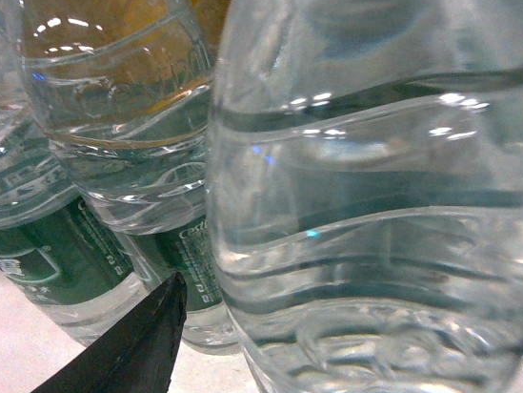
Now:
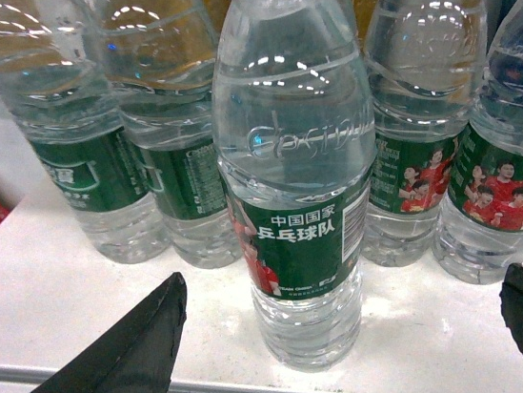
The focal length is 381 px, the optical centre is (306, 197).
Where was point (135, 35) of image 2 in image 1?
[77, 65]
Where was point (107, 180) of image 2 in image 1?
[71, 266]
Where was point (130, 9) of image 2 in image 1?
[62, 20]
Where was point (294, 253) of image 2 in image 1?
out of view
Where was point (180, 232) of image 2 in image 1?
hidden
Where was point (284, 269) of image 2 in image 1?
out of view
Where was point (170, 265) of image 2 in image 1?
hidden
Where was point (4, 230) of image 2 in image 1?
out of view
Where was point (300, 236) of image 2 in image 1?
out of view
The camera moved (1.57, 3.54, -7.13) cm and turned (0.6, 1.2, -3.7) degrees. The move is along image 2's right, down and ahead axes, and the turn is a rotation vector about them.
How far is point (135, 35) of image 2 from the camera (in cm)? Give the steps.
Match in image 1: (77, 65)
Lens distortion: small
Without the rotation = (77, 65) rotated by (-0.6, -1.2, 3.7) degrees = (76, 53)
Disparity in x = 76 - 135 = -59 px
Pixels from centre = 76 - 306 = -230 px
Depth = (focal length * move right - pixels from centre * move ahead) / disparity = (381 * 1.57 - (-230) * (-7.13)) / (-59) = (598.17 - 1639.9) / (-59) = -1041.73 / (-59) = 17.7 cm
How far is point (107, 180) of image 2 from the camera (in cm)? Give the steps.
Match in image 1: (71, 266)
Lens distortion: small
Without the rotation = (71, 266) rotated by (-0.6, -1.2, 3.7) degrees = (55, 255)
Disparity in y = 255 - 180 = 75 px
Pixels from centre = 255 - 197 = 58 px
Depth = (focal length * move down - pixels from centre * move ahead) / disparity = (381 * 3.54 - 58 * (-7.13)) / 75 = (1348.74 - (-413.54)) / 75 = 1762.28 / 75 = 23.5 cm
